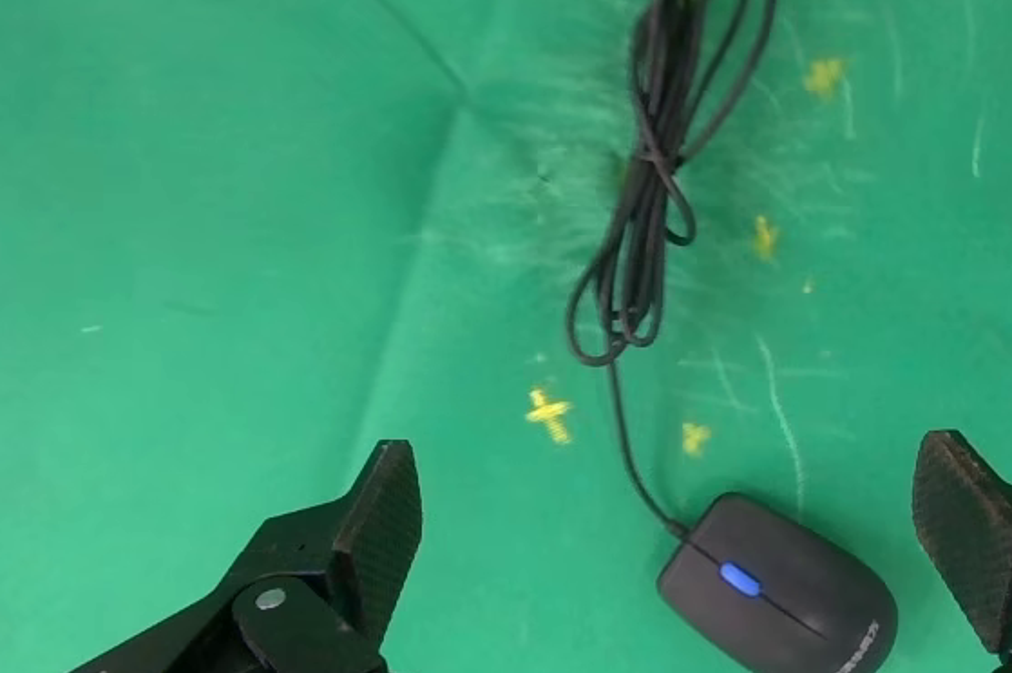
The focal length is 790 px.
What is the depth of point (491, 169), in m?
0.25
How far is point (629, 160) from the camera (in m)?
0.26
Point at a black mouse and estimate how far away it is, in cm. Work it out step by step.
Position in the image: (779, 594)
Edges: (744, 665), (819, 536)
Size in pixels = sqrt((819 - 744)^2 + (665 - 536)^2) = 149 px
Actual size: about 5.8 cm
Distance = focal length * actual size / size in pixels = 790 * 5.8 / 149 = 30.8 cm
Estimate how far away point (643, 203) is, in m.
0.24
